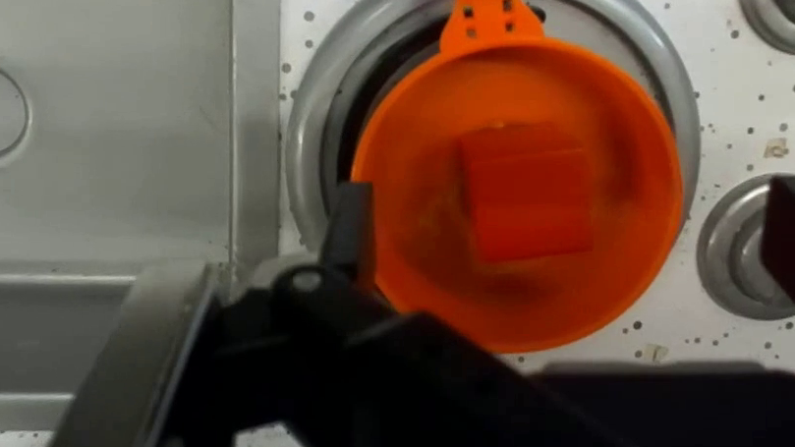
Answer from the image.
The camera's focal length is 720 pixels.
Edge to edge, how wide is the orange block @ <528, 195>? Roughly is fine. about 3 centimetres
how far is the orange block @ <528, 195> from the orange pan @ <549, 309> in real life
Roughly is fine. about 4 centimetres
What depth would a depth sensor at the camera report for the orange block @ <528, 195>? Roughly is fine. about 19 centimetres
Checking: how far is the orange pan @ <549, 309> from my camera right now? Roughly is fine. about 21 centimetres
